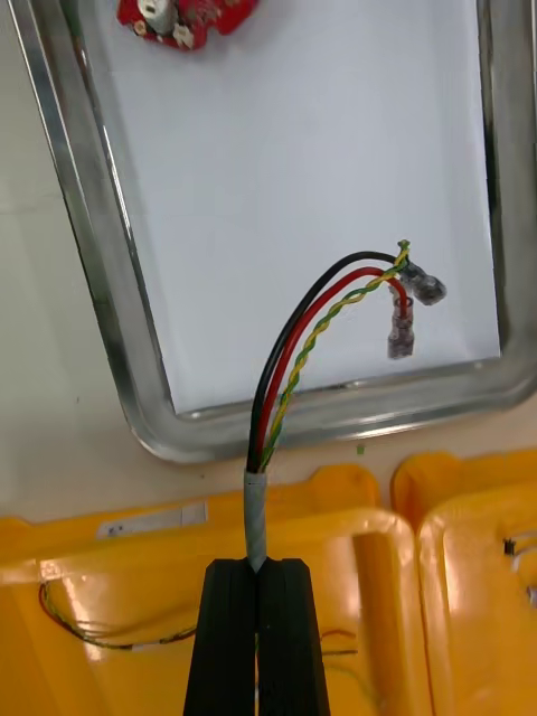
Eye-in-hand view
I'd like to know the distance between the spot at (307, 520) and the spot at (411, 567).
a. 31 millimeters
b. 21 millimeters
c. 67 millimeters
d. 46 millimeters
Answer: c
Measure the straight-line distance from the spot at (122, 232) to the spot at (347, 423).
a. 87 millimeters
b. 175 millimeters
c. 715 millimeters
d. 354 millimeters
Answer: b
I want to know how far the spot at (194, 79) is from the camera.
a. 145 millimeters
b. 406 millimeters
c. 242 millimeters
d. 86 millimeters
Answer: c
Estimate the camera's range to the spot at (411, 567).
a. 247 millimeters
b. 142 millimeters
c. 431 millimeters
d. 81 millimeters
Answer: a
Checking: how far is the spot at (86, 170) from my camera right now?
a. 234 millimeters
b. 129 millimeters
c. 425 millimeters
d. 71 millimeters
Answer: a
